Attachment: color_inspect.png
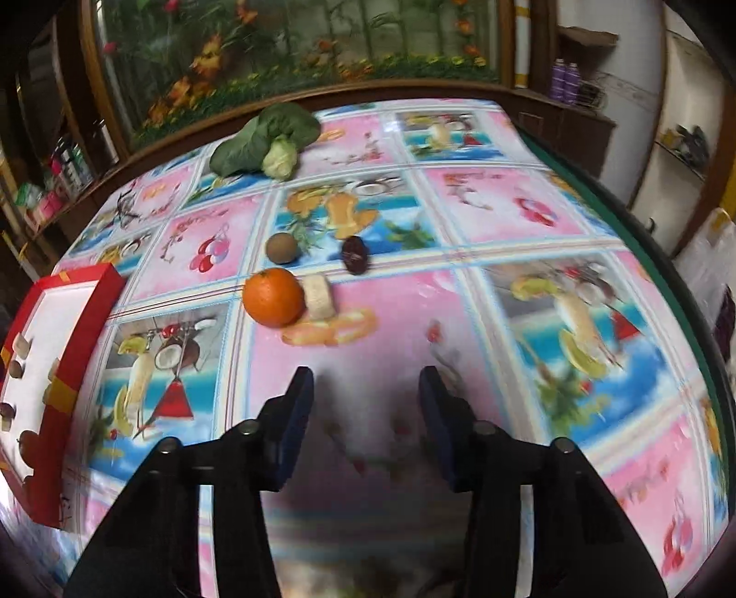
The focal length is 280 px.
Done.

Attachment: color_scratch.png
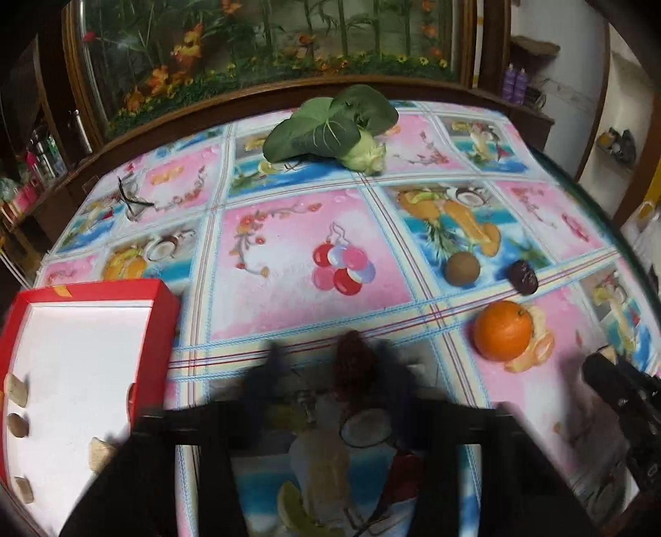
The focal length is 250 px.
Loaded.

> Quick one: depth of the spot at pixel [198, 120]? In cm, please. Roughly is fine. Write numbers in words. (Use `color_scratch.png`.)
Seventy-seven centimetres
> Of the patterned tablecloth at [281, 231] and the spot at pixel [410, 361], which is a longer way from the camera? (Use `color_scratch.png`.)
The patterned tablecloth at [281, 231]
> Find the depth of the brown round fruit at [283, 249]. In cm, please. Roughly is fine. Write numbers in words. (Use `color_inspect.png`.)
Seventeen centimetres
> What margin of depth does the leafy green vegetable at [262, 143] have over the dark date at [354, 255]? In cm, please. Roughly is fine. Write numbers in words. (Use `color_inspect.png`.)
Eight centimetres
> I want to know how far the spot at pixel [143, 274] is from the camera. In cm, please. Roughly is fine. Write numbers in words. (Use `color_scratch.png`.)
Sixteen centimetres
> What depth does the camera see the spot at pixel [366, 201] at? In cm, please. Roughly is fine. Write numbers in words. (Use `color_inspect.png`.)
Twenty-two centimetres
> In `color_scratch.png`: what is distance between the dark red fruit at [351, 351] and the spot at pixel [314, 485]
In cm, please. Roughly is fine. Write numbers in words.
Six centimetres
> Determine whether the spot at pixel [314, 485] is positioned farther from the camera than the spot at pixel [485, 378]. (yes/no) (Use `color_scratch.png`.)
No
